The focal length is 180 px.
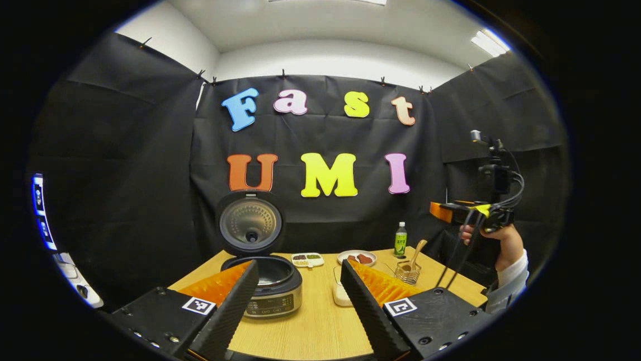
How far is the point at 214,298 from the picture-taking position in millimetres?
70

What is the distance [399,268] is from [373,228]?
0.495 m

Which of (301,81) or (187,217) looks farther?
(301,81)

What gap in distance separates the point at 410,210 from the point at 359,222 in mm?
347

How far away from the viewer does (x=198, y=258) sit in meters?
0.869

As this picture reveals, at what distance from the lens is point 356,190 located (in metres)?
1.051

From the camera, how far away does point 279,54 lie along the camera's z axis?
1.365 metres

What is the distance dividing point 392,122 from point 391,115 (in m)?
0.068

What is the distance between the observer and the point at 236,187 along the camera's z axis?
981mm

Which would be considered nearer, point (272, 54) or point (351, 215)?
point (351, 215)

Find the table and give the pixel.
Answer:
(316, 323)

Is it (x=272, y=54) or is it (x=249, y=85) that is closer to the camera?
(x=249, y=85)

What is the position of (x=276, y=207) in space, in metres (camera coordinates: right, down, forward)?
(-0.140, 0.097, 0.547)

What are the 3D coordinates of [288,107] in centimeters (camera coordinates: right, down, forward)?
(-20.1, -54.2, 105.9)

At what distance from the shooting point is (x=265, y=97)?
1049mm

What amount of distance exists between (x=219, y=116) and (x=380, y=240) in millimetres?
1410

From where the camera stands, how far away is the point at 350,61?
1.262 meters

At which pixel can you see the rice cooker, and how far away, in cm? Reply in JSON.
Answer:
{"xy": [270, 284], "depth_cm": 34.7}

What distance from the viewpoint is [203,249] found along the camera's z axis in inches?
36.27
